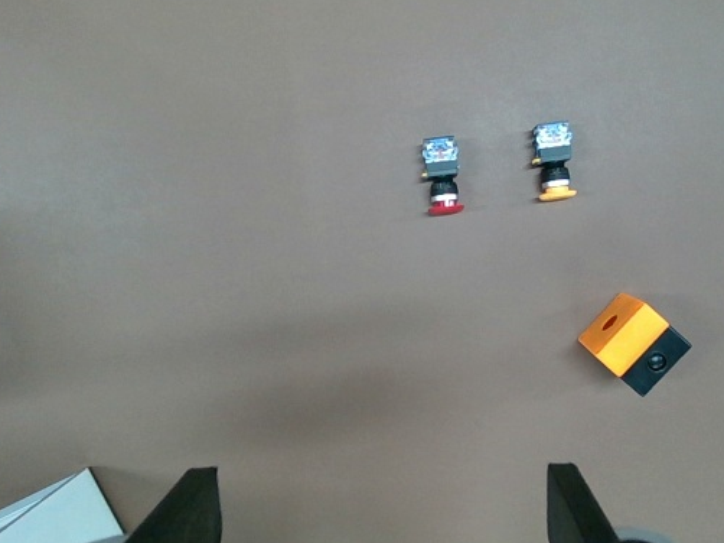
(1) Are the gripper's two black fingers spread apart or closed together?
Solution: Spread apart.
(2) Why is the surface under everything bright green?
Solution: It isn't green; it's greyish-brown.
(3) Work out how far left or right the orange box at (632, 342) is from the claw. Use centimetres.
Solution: 22.1 cm to the right, roughly.
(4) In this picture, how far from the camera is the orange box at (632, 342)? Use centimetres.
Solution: I'd say 54.3 cm.
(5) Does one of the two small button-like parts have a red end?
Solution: Yes, the one on the left has a red end.
